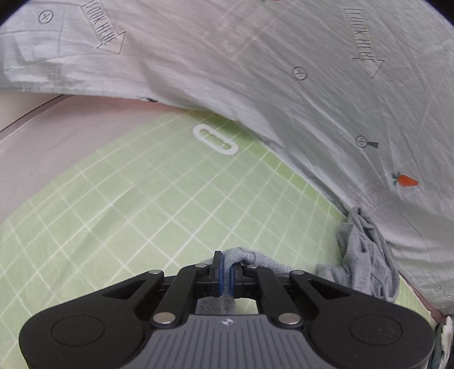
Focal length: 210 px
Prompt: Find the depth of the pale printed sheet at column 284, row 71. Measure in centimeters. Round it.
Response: 34

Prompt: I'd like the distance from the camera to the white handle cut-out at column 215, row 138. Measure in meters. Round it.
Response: 0.41

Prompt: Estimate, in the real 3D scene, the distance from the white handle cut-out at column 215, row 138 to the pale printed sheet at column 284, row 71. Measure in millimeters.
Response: 200

